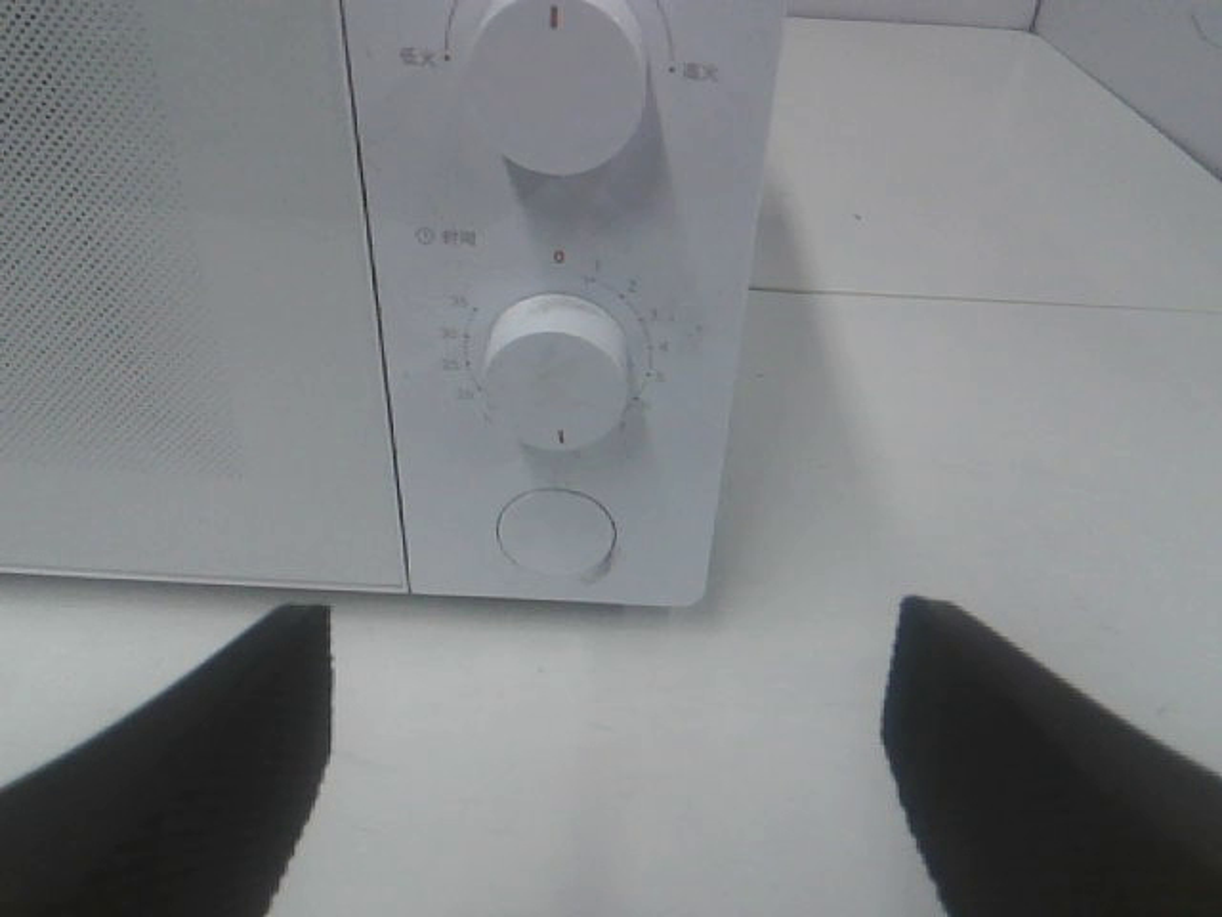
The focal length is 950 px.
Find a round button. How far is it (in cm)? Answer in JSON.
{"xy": [556, 533], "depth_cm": 27.9}
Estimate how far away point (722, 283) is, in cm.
23.2
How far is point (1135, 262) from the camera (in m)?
0.55
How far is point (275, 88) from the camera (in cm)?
20.8
